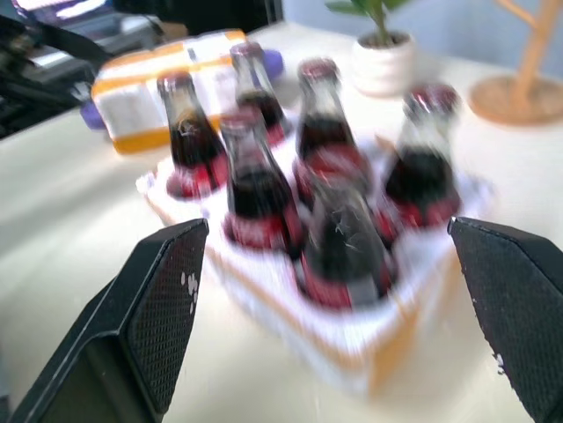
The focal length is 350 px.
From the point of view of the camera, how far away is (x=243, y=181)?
227mm

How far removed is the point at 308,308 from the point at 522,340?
13.7 centimetres

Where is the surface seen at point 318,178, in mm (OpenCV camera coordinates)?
(19, -16, 165)

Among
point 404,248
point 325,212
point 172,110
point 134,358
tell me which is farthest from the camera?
point 172,110

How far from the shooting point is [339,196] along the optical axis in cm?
16.6

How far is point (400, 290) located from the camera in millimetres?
198

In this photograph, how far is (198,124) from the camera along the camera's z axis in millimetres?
290

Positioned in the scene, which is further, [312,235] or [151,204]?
[151,204]

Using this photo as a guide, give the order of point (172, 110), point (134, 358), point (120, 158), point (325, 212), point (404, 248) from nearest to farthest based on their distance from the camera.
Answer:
point (134, 358), point (325, 212), point (404, 248), point (172, 110), point (120, 158)

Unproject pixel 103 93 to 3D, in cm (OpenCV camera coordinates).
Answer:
(-24.2, -16.3, 47.5)

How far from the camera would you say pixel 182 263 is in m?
0.080

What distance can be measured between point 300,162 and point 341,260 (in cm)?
12.6

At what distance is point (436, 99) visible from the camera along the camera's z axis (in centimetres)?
19.3

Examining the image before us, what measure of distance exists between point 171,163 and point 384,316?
0.237 meters

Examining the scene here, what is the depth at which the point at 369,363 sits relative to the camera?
0.185m

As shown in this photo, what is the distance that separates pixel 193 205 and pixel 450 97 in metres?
0.200

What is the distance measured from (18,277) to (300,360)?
346 millimetres

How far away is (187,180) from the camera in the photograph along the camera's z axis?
0.969 ft

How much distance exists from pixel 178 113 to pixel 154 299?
24.8 cm

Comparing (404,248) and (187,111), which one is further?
(187,111)

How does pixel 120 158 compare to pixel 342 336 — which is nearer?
pixel 342 336

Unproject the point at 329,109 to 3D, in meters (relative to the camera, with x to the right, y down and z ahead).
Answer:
(0.038, -0.075, 0.256)

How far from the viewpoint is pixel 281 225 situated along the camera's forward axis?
0.243 meters
